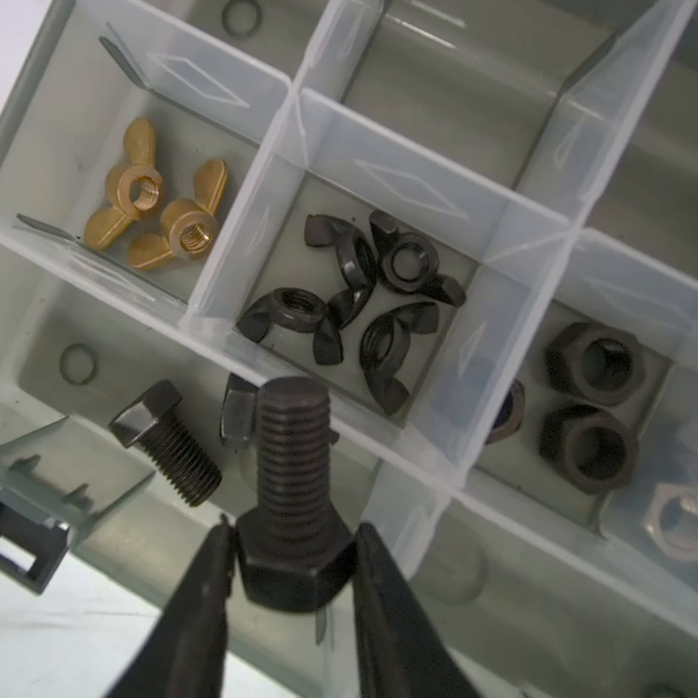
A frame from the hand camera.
Taking x as the pixel column, increasing rightward, which object would argmax over x return: the brass nut at (135, 186) or the black nut at (592, 355)?

the black nut

Which of the brass nut at (135, 186) or the black nut at (592, 355) would a wiper moving upward from the image's bottom border reach sooner?

the black nut

Drag the black nut at (592, 355) horizontally toward the nearest side edge of the frame. Which of its sides is at the front, right or left?

right

